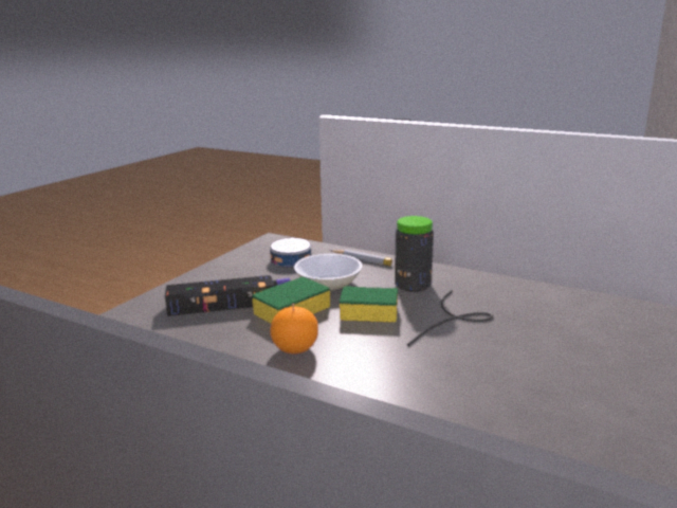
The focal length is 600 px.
Input: What's the depth of the can at column 289, row 252 in this frame? Reply in plain English.
Output: About 120.8 cm from the camera.
Input: How far away does the jar at column 414, row 253 sit from the point where this was shot? Reply in plain English.
Output: That's 106.7 cm.
Input: How do the bowl at column 329, row 269 and point column 636, row 355 compare, which is closer to the camera? Reply in plain English.
Output: Point column 636, row 355 is nearer the lens.
Input: What's the depth of the marker at column 365, row 257 in this frame? Reply in plain English.
Output: 123.6 cm or so.
Input: Give me the direct distance from point column 201, row 287 to point column 378, row 274. Reply in plain English.
Output: ~34.2 cm
Input: Need depth of point column 359, row 258 from the camera. Reply in plain English.
Output: The depth is 124.5 cm.
